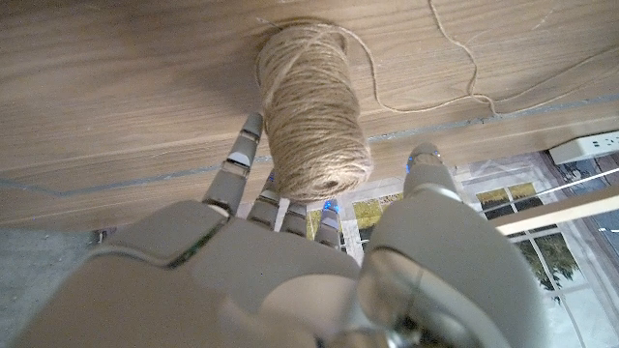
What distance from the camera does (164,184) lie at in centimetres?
36.2

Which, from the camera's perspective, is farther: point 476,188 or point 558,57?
point 476,188

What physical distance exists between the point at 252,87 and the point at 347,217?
43.5 centimetres

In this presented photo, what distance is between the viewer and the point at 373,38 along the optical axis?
0.556 ft

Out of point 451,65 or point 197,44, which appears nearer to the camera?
point 197,44

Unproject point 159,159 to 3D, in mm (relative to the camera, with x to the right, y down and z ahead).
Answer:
(-205, -26, 285)

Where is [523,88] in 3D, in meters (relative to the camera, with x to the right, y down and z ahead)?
(0.273, -0.112, 0.280)

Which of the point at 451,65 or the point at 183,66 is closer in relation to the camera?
the point at 183,66

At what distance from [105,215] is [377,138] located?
572mm

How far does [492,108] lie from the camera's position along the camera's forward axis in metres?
0.315

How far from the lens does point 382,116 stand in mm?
283

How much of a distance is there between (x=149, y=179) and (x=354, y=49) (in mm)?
343

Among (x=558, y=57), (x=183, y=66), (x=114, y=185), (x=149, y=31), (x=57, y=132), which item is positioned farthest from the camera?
(x=114, y=185)

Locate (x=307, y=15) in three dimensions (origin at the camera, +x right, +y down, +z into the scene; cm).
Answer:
(-0.4, -10.2, 14.4)

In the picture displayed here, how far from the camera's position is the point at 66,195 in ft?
1.104

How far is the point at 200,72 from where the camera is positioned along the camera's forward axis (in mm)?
171

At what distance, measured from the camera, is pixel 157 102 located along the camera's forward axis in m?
0.192

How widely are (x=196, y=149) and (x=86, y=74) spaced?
0.127m

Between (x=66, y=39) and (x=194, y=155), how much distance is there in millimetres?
166

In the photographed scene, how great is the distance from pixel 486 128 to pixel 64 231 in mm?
943

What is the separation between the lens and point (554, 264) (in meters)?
0.523

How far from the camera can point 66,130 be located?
0.669ft

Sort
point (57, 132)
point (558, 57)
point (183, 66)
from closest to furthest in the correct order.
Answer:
1. point (183, 66)
2. point (57, 132)
3. point (558, 57)
